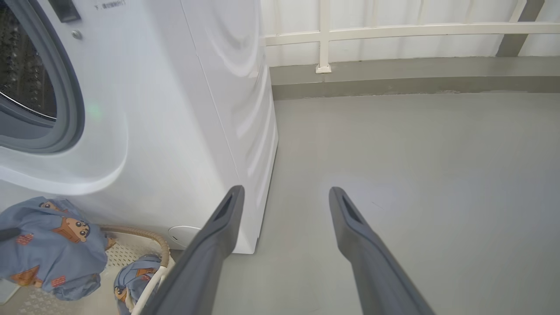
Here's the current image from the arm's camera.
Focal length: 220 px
- Camera-wise, pixel x=468, y=11 or pixel x=400, y=163, which is closer?
- pixel x=400, y=163
- Find which of pixel x=252, y=132 and pixel x=233, y=120 lies farther from the camera.
- pixel x=252, y=132
- what depth is pixel x=505, y=113 at
I need it in inches. Round it.
- 29in
- What distance separates pixel x=468, y=11 from pixel x=315, y=55 (inches)? Round it.
- 24in
